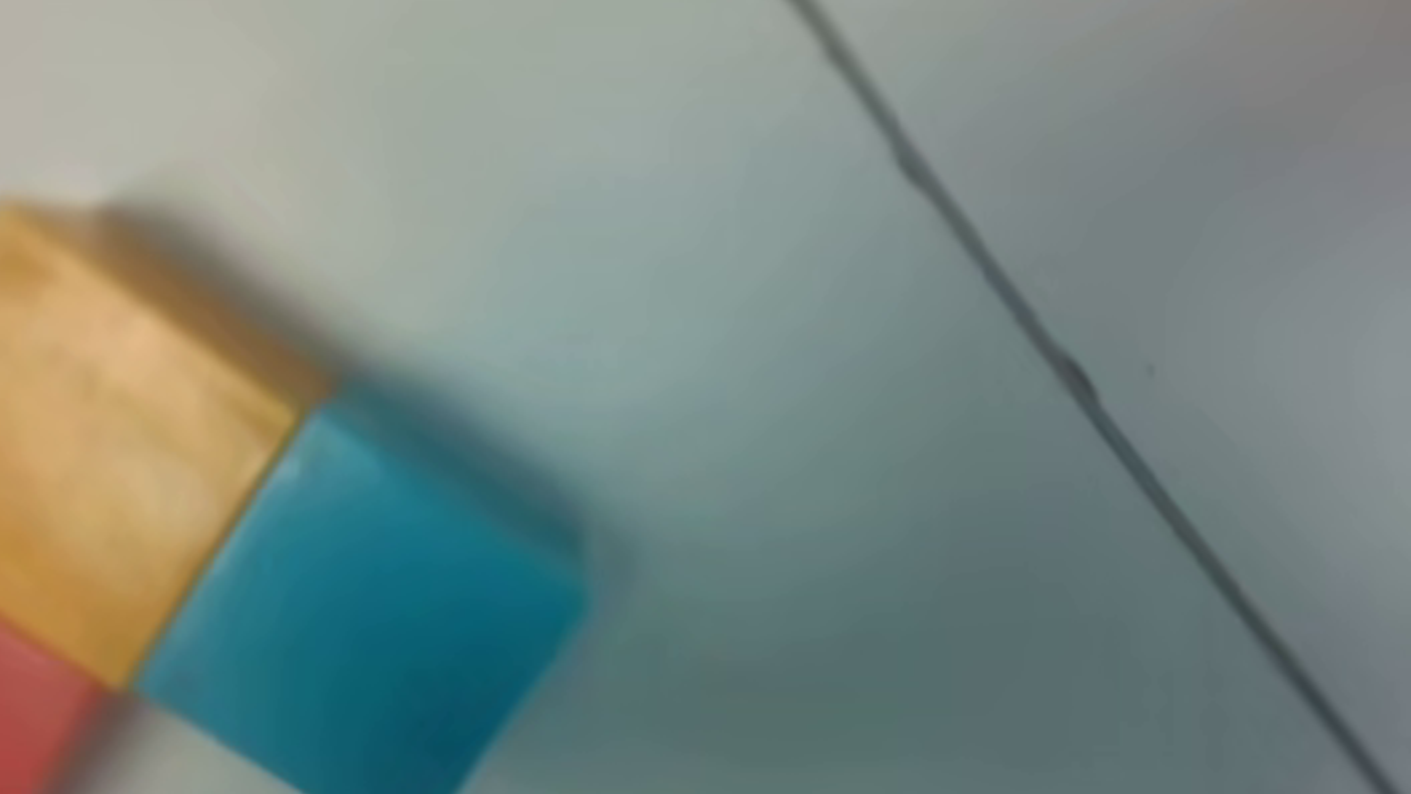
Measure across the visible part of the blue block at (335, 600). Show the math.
Real span ≈ 3.9 cm
Edges: (234, 533), (507, 715)
Span in the image = √((507 - 234)² + (715 - 533)²) = 328 px
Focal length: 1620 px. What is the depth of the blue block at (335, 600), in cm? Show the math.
Depth = focal length · real span / span in the image = 1620 · 3.9 / 328 = 19.3 cm
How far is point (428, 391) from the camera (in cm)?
22.6
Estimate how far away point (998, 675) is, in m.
0.24
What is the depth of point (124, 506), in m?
0.19
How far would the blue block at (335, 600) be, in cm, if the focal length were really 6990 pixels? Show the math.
Depth = focal length · real span / span in the image = 6990 · 3.9 / 328 = 83.1 cm
